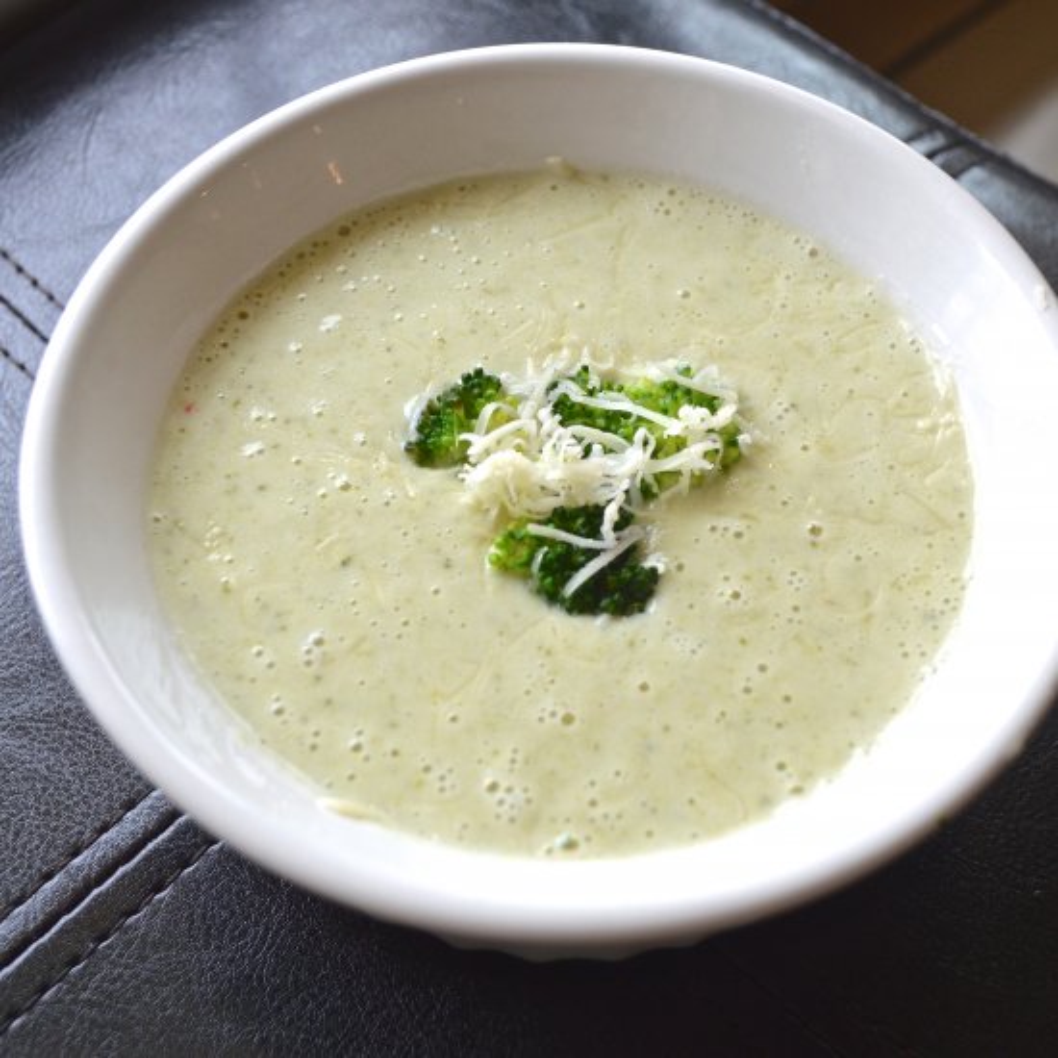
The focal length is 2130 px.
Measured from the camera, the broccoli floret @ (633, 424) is 350 millimeters away.
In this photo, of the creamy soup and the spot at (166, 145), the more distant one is the spot at (166, 145).
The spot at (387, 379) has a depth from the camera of 364 millimeters.
